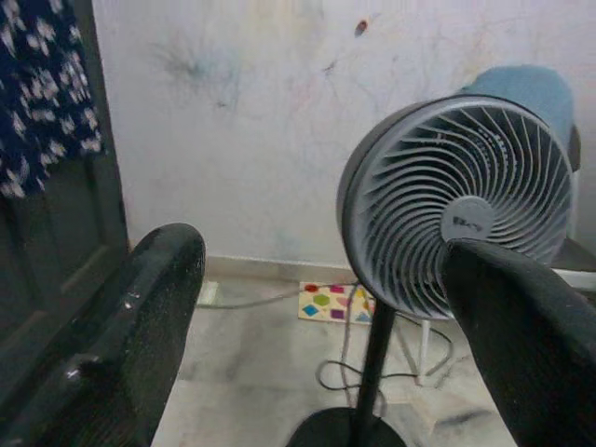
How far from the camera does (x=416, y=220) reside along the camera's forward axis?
1.329ft

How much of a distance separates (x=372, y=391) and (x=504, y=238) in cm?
40.2

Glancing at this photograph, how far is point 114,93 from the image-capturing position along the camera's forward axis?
3.595 ft

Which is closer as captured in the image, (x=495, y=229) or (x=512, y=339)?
(x=512, y=339)

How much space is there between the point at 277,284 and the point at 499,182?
98.4 centimetres

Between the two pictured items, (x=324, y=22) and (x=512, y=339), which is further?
(x=324, y=22)

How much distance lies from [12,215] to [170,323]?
0.934 meters

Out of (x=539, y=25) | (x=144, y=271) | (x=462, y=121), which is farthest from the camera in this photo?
(x=539, y=25)

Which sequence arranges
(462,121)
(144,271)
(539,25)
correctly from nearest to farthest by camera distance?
1. (144,271)
2. (462,121)
3. (539,25)

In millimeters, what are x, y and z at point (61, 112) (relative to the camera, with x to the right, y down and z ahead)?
(-526, -246, 828)

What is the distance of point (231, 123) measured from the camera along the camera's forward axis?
1.121 metres

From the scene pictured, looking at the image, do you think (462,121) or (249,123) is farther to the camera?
(249,123)

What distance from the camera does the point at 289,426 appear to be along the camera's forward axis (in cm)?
87.1

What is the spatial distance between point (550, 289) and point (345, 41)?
107.6 cm

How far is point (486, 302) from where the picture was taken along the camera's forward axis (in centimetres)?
8.3

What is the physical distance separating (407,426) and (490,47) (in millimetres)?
987

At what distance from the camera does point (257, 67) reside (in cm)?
105.4

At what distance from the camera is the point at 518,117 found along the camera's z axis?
383 millimetres

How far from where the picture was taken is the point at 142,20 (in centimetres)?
101.1

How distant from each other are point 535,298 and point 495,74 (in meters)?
1.099

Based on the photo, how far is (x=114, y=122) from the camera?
44.53 inches

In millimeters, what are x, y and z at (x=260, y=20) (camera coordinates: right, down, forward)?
(-109, -542, 1003)

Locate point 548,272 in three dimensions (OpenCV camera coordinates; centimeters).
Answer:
(4.9, 1.0, 7.5)
